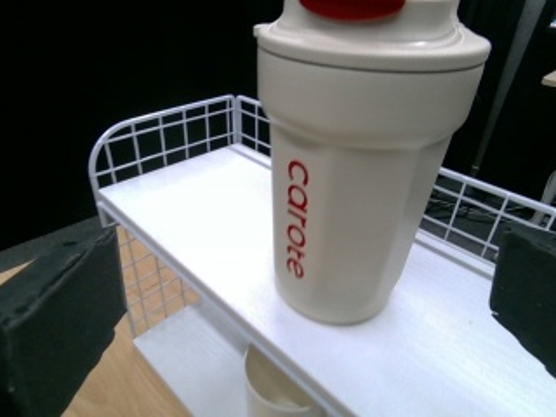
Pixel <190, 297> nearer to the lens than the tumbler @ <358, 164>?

no

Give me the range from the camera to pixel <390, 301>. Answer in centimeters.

21.9 cm

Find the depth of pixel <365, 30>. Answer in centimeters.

12.4 cm

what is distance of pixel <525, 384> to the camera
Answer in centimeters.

17.9 cm

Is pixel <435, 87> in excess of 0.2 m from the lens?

no

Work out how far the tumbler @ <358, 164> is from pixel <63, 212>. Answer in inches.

61.2 in

